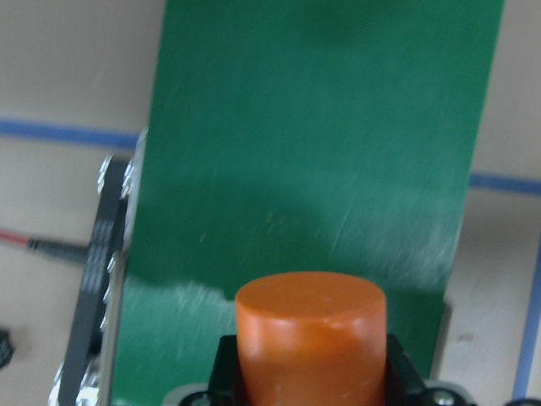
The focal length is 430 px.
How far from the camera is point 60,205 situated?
26.4 centimetres

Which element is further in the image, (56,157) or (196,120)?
(56,157)

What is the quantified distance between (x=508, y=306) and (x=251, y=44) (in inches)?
9.30

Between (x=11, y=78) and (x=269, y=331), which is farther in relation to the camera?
(x=11, y=78)

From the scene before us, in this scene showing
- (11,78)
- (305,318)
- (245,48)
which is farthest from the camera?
(11,78)

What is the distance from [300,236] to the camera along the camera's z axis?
197mm

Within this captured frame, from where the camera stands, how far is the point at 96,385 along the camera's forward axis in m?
0.205

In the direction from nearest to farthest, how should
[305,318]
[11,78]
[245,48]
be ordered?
[305,318] → [245,48] → [11,78]

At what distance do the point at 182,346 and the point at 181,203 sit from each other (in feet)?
0.219

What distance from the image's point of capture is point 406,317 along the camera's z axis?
7.93 inches

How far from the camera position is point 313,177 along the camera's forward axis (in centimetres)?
19.5

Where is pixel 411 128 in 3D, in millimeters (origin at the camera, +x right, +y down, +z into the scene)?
(63, -34, 194)

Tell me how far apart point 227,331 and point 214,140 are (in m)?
0.088

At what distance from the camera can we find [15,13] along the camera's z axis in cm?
25.3

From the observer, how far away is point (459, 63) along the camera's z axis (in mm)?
192

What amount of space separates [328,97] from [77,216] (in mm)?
170

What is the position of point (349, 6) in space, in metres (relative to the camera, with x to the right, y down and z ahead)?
(0.035, -0.086, 0.189)

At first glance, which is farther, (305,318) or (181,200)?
(181,200)

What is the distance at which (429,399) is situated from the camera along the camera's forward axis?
0.361ft

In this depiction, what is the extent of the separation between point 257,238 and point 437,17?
127 millimetres

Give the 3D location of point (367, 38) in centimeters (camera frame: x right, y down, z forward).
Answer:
(4.3, -7.3, 19.0)

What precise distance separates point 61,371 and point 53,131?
0.138m

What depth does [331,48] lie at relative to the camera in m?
0.190
